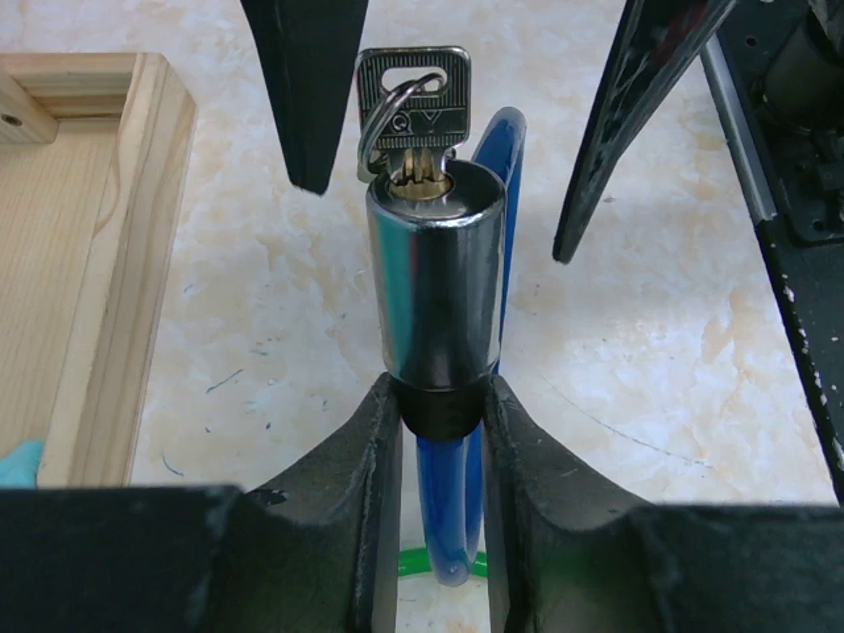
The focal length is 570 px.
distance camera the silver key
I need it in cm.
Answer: 9.1 centimeters
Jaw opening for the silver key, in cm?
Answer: 1.7 centimeters
